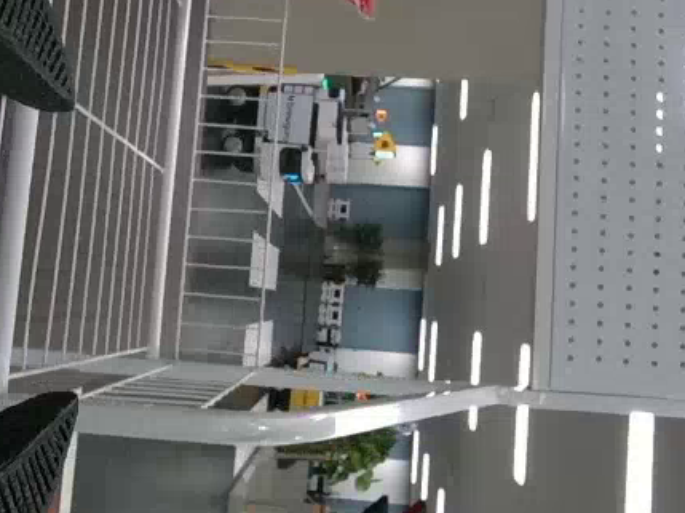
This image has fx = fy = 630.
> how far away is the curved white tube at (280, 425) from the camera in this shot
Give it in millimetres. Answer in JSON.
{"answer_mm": 319}
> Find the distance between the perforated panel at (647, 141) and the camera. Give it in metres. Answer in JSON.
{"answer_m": 0.580}
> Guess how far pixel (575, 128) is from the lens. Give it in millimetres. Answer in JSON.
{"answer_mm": 581}
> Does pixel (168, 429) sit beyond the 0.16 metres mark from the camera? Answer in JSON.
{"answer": true}
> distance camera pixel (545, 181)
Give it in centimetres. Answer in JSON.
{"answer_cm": 57.4}
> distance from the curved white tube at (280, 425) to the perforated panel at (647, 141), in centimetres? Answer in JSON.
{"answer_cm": 44.7}
